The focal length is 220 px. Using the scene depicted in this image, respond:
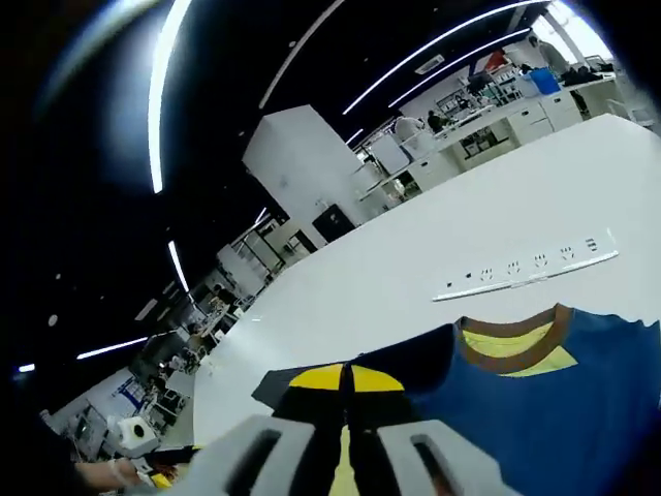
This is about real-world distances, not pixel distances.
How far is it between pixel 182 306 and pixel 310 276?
5.986 m

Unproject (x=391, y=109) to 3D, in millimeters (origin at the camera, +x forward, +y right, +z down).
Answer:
(4969, 1398, -4411)

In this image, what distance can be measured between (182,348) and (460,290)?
6.710m

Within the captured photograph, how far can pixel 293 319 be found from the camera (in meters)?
0.670

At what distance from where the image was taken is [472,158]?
3.156 meters

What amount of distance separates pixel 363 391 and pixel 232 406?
556 mm

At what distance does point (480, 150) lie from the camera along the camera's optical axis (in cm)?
321.6

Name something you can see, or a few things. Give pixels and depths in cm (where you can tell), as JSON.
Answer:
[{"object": "white strip", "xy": [527, 277], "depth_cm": 20.1}, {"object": "brown-trimmed collar", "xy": [516, 341], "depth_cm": 15.3}, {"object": "garment", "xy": [537, 403]}]

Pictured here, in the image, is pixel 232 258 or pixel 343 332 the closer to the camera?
pixel 343 332

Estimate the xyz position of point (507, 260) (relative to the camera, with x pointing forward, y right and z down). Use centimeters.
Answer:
(24.9, 23.6, -0.4)

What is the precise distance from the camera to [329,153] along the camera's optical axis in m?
2.709

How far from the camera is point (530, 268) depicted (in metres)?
0.206

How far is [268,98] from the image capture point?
86.47 inches

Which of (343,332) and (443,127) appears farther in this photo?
(443,127)

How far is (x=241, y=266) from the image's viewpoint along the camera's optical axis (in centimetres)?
569.6

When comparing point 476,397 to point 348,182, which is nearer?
point 476,397

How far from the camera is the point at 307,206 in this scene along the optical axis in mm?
2869

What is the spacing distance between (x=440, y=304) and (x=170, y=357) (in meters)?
6.856
